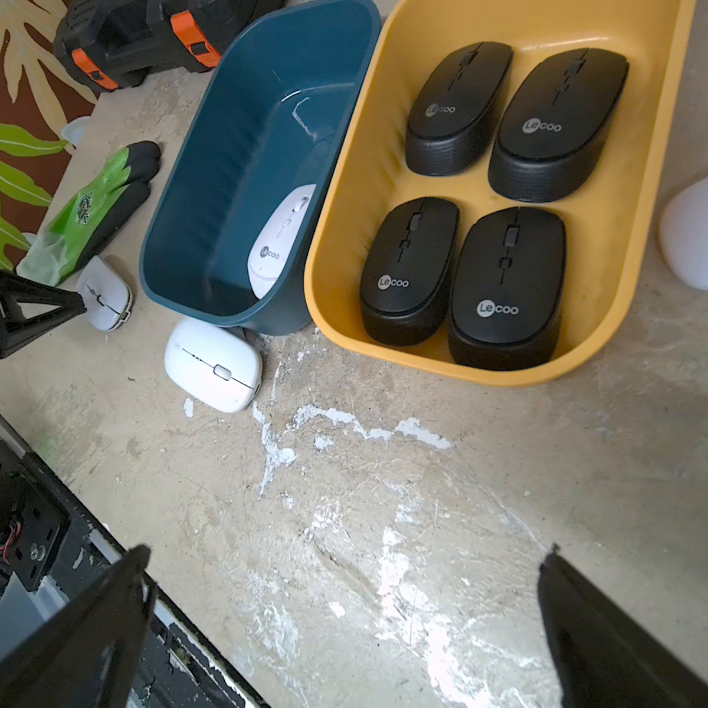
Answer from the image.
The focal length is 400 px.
Aligning the fingers with the glossy white mouse near (273, 244), as seen in the wrist camera, takes a vertical move of 21mm up.
In the end effector's own frame, reaching the yellow tray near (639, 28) takes a move of 175mm right, 143mm up and 225mm forward.
The side of the gripper that the blue storage box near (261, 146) is on is the left.
For the fingertips to be even with the matte white mouse near (214, 364), the arm must advance 213mm.
The up/down move of the end effector in its own frame that lines it up with the blue storage box is 83mm up.
The lateral shift required before the jaws line up with the glossy white mouse near (273, 244) is 50mm left.
Relative to the end effector, the matte white mouse near (214, 364) falls on the left.
